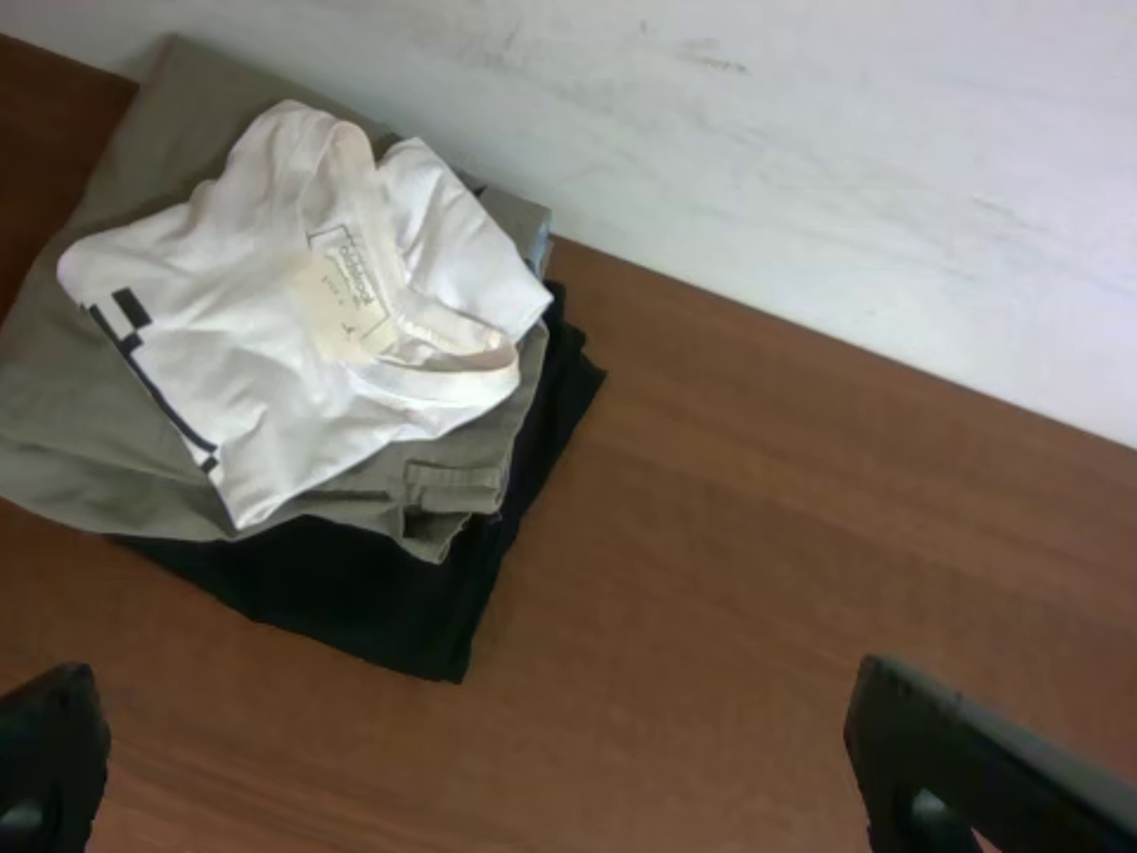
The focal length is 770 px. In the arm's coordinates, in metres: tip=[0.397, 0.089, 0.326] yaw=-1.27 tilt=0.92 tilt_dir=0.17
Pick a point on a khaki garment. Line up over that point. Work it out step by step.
Khaki garment: pixel (34, 413)
Spot straight below the gripper: (367, 779)
Offset right in the image ~ -0.179 m
Offset up in the image ~ 0.160 m
Image right, in the arm's axes = (cos(yaw), sin(yaw)) = (cos(-1.27), sin(-1.27)) = (0.296, -0.955)
Image up, in the arm's axes = (-sin(yaw), cos(yaw)) = (0.955, 0.296)
Move = offset right * image right + offset up * image up = -0.179 * (0.296, -0.955) + 0.160 * (0.955, 0.296) = (0.100, 0.218) m
Goal = tip + move = (0.397, 0.089) + (0.100, 0.218) = (0.497, 0.307) m
Distance to move = sqrt(0.100**2 + 0.218**2) = 0.240 m
Already lined up (within 0.02 m)? 0.240 >= 0.02, so no
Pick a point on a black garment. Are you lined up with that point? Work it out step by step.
Black garment: pixel (365, 595)
Spot straight below the gripper: (367, 779)
Offset right in the image ~ -0.008 m
Offset up in the image ~ 0.087 m
Image right, in the arm's axes = (cos(yaw), sin(yaw)) = (cos(-1.27), sin(-1.27)) = (0.296, -0.955)
Image up, in the arm's axes = (-sin(yaw), cos(yaw)) = (0.955, 0.296)
Move = offset right * image right + offset up * image up = -0.008 * (0.296, -0.955) + 0.087 * (0.955, 0.296) = (0.081, 0.033) m
Goal = tip + move = (0.397, 0.089) + (0.081, 0.033) = (0.478, 0.122) m
Distance to move = sqrt(0.081**2 + 0.033**2) = 0.087 m
Lined up (within 0.02 m)? 0.087 >= 0.02, so no
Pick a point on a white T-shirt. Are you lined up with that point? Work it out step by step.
White T-shirt: pixel (294, 311)
Spot straight below the gripper: (367, 779)
Offset right in the image ~ -0.058 m
Offset up in the image ~ 0.221 m
Image right, in the arm's axes = (cos(yaw), sin(yaw)) = (cos(-1.27), sin(-1.27)) = (0.296, -0.955)
Image up, in the arm's axes = (-sin(yaw), cos(yaw)) = (0.955, 0.296)
Move = offset right * image right + offset up * image up = -0.058 * (0.296, -0.955) + 0.221 * (0.955, 0.296) = (0.194, 0.121) m
Goal = tip + move = (0.397, 0.089) + (0.194, 0.121) = (0.591, 0.210) m
Distance to move = sqrt(0.194**2 + 0.121**2) = 0.229 m
Lined up (within 0.02 m)? 0.229 >= 0.02, so no
